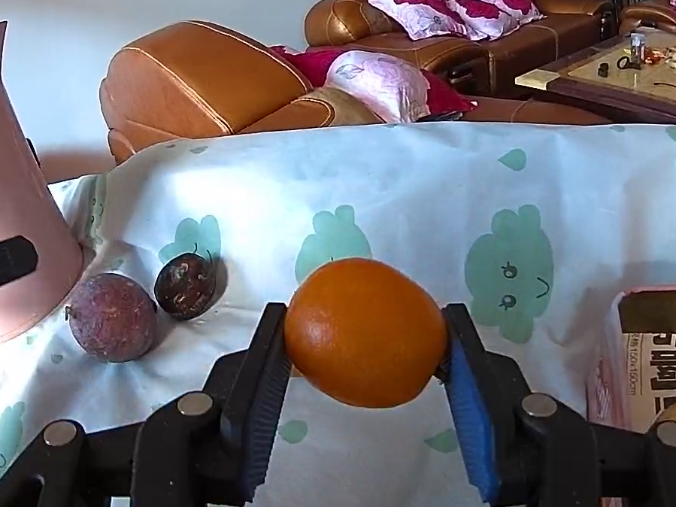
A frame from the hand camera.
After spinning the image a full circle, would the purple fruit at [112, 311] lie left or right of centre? Left
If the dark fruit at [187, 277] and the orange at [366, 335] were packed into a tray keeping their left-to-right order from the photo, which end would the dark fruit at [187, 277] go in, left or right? Left
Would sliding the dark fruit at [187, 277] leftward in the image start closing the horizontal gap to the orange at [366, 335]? No
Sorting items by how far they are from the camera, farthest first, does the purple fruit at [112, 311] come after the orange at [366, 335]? No
